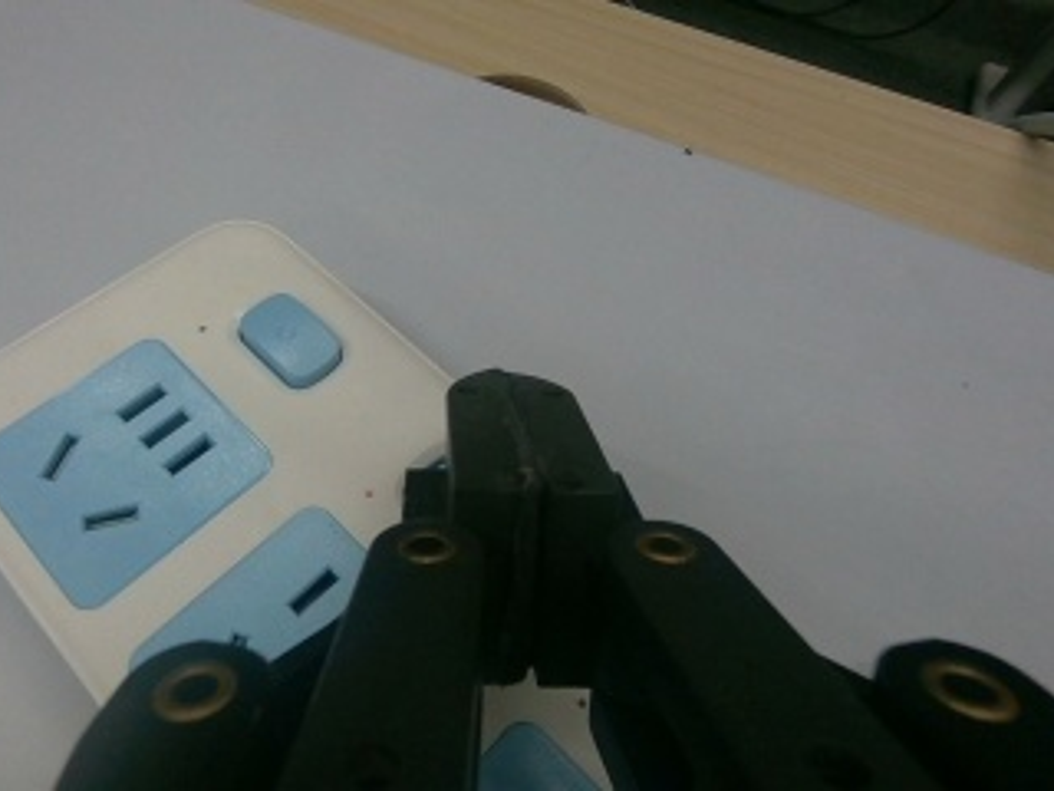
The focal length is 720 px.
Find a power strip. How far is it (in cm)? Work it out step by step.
Position in the image: (172, 449)
Edges: (15, 585), (393, 332)
Size in the image = √((393 − 15)² + (585 − 332)²) = 455 px
Actual size ≈ 6.8 cm
Distance from the camera = focal length × actual size ÷ size in the image = 720 × 6.8 ÷ 455 = 10.8 cm
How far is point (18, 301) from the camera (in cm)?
16.0
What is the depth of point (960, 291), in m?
0.18
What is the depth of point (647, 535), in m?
0.07
